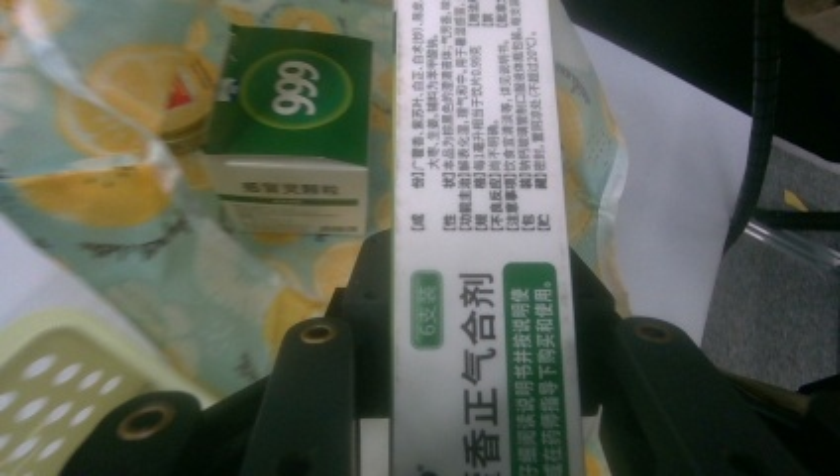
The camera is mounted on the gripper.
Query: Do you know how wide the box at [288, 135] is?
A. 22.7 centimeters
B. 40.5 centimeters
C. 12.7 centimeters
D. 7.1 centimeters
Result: D
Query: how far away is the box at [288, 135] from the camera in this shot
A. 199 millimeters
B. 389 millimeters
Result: A
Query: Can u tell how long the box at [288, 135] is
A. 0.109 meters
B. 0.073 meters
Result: A
